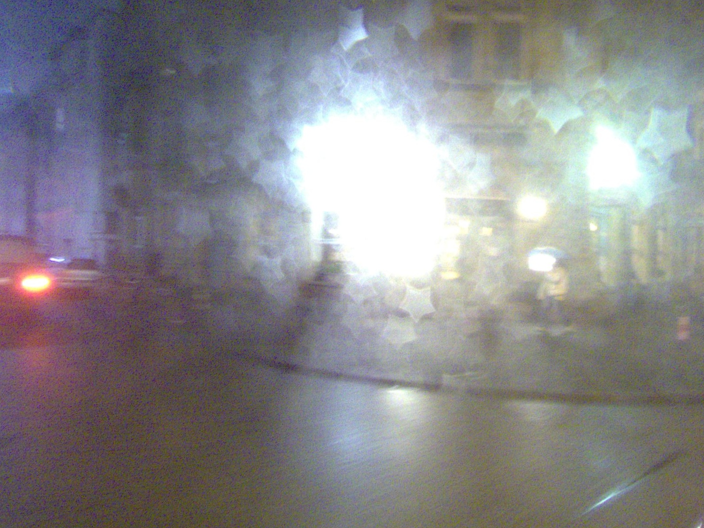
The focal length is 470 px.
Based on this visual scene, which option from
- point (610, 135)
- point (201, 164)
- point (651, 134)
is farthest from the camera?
point (201, 164)

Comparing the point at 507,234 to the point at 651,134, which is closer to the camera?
the point at 507,234

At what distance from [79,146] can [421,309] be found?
2879 cm

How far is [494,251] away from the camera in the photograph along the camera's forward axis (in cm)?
1212

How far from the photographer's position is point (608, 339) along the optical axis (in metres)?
8.93

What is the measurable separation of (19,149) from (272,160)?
1643 inches

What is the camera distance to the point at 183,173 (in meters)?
19.7

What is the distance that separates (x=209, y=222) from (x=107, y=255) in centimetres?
1205

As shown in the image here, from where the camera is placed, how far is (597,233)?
13900 mm

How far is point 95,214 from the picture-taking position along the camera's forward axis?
28.6 metres

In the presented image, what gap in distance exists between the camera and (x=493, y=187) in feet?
38.8

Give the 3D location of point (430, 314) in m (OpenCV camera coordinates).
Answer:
(1.93, 1.19, 11.65)

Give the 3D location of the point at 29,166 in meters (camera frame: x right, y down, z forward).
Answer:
(-27.91, -8.09, 41.02)

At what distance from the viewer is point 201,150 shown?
18590 millimetres

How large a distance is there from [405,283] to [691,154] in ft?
51.2

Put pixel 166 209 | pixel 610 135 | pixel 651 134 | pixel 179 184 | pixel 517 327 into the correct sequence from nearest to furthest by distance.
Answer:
pixel 517 327
pixel 610 135
pixel 651 134
pixel 179 184
pixel 166 209

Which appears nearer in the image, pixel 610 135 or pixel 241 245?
pixel 610 135

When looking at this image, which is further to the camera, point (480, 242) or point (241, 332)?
point (480, 242)

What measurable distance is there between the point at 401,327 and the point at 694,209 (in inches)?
691

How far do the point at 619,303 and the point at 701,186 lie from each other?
8659mm

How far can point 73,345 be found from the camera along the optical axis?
796 cm

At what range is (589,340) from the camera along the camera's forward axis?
28.6ft

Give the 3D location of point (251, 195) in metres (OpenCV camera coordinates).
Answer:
(-3.44, -2.26, 16.20)
